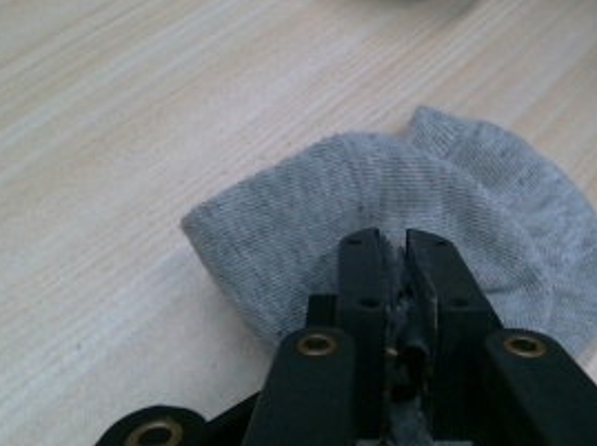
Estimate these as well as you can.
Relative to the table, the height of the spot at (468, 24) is 0.0 centimetres.
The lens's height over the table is 11.2 centimetres.
